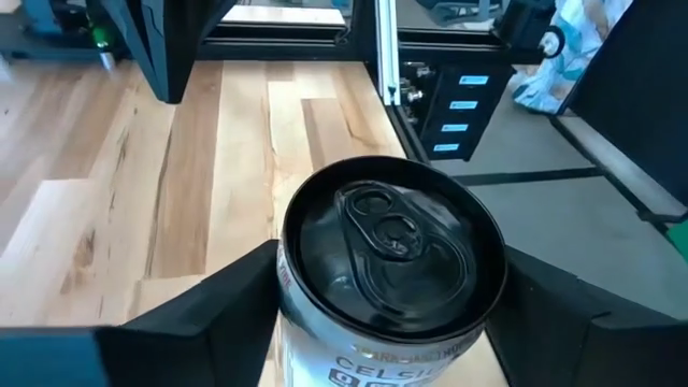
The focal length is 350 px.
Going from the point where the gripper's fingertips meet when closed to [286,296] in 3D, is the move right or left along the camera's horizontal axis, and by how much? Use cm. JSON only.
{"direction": "left", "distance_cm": 2.5}

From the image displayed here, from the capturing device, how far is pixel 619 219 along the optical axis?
1457 millimetres

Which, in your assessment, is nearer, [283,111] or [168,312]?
[168,312]

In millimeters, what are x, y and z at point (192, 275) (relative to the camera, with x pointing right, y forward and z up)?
(-105, 238, -54)

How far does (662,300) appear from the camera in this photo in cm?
121.6

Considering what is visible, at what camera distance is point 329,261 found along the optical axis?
84mm

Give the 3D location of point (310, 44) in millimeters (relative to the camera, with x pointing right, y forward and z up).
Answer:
(-48, 457, 200)

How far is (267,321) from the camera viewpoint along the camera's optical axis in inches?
3.47

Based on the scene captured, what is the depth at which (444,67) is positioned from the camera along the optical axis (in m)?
0.501

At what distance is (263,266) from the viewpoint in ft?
0.281

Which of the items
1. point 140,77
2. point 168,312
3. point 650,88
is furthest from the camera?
point 650,88

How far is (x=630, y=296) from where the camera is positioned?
47.89 inches

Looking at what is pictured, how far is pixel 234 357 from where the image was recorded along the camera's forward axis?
0.070 metres

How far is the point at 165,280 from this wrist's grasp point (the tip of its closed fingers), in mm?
185

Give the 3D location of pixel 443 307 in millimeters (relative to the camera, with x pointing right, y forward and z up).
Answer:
(22, 80, -26)

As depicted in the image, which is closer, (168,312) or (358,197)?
(168,312)

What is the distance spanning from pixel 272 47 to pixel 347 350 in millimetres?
442

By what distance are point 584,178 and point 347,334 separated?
191.9cm

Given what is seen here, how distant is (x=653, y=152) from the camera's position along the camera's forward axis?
160.0 cm

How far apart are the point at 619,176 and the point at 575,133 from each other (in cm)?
33.4

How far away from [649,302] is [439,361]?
61.89 inches

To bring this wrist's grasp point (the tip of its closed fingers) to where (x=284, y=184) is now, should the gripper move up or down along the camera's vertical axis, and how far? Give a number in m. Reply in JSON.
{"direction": "up", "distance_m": 0.030}

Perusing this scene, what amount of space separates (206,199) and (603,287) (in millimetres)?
1438

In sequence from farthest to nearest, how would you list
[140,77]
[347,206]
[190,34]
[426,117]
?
[426,117]
[140,77]
[190,34]
[347,206]

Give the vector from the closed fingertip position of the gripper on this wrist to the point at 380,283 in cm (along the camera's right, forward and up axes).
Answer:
(-0.2, -2.9, -0.1)

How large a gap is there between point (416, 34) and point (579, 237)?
1255mm
